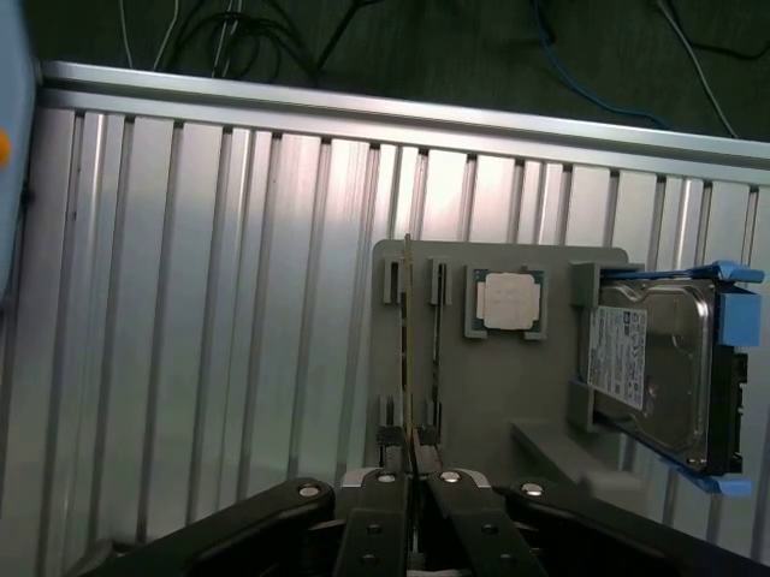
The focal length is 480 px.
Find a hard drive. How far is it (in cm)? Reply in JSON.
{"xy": [643, 360], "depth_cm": 28.7}
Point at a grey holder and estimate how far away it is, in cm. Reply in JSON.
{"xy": [505, 402], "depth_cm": 37.9}
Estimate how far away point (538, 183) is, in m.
0.386
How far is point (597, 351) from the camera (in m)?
0.344
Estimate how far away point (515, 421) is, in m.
0.377
